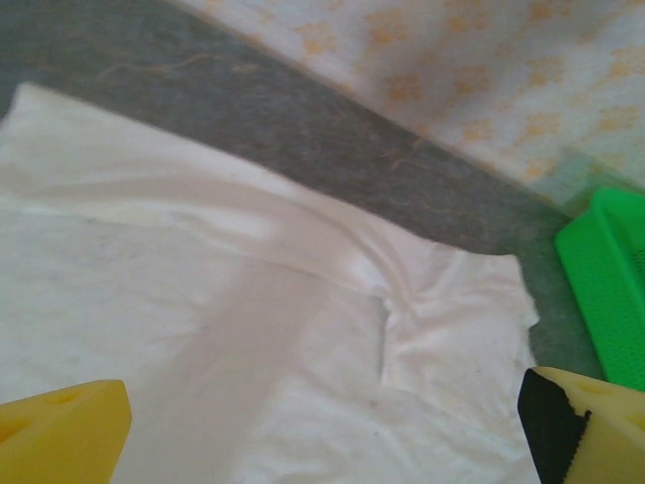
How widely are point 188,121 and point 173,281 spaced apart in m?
0.186

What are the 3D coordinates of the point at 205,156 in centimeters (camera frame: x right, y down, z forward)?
(-12.0, -9.2, 42.3)

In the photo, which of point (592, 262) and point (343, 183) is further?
point (592, 262)

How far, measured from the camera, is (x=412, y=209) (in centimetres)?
53.5

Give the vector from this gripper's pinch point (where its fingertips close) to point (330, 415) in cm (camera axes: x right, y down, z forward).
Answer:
(1.0, 12.6, 27.2)

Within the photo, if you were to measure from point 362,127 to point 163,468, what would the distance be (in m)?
0.459

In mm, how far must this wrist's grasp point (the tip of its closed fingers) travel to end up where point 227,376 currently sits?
274

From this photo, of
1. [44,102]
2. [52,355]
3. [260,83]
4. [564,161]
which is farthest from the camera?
[564,161]

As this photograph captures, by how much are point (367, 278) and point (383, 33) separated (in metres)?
0.321

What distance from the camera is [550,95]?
21.67 inches

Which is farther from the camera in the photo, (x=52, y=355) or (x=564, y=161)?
(x=564, y=161)

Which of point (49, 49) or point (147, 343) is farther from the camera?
point (49, 49)

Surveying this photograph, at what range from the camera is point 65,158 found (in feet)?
1.170

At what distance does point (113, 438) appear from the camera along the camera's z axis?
0.088 metres

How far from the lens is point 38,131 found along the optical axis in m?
0.357

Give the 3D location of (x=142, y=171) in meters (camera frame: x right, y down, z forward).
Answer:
(-0.171, -0.069, 0.385)

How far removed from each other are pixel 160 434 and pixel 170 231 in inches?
6.85

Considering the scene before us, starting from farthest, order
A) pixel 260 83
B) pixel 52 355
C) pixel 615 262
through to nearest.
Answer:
pixel 615 262 → pixel 260 83 → pixel 52 355

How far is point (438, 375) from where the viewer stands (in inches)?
17.24

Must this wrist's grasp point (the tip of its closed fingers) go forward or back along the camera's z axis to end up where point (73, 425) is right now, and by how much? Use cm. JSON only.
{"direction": "back", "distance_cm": 1.9}

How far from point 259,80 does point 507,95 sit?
34.9 cm

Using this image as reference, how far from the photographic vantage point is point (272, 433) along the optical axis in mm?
339

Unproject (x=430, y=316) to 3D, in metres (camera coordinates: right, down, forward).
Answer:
(0.133, 0.086, 0.465)

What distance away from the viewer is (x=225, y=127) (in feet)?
1.483

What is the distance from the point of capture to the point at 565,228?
63.3cm

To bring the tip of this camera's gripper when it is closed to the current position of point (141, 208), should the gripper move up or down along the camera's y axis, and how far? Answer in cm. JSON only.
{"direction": "up", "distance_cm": 6.7}

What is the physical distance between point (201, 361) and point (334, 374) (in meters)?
0.128
